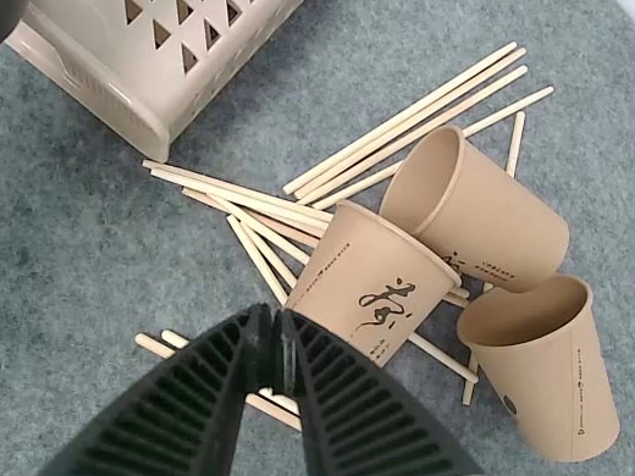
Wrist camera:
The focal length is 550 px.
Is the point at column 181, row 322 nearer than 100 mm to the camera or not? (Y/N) N
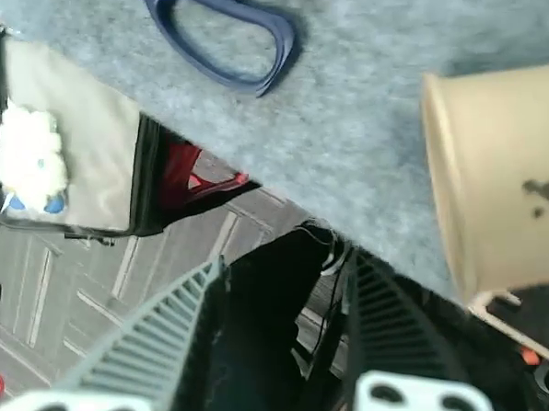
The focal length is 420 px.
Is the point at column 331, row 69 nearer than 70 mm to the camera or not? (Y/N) N
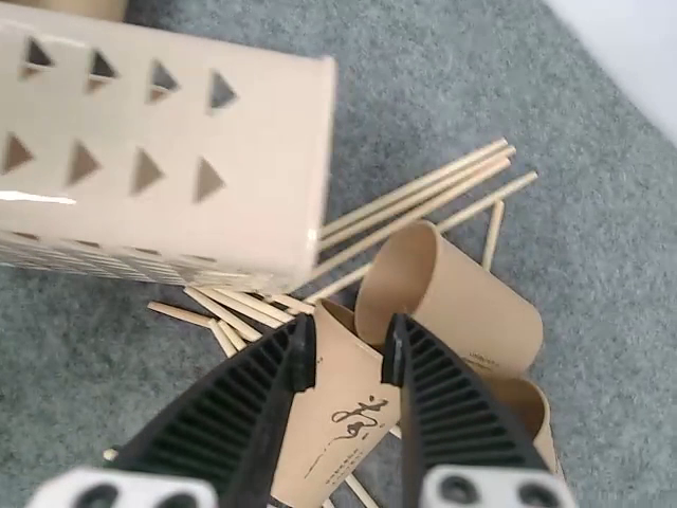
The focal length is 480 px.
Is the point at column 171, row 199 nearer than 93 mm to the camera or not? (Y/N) N
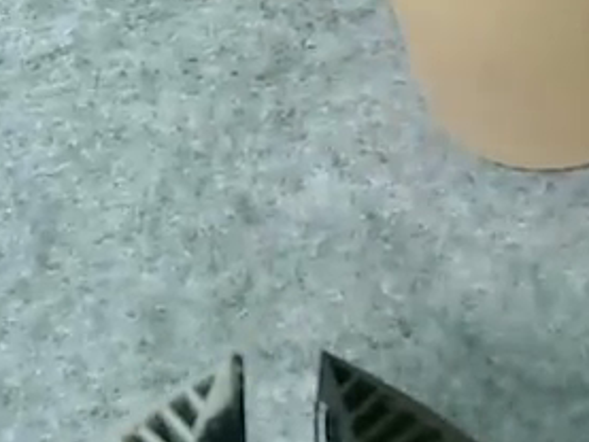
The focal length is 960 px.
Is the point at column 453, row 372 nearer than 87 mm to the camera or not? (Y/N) N
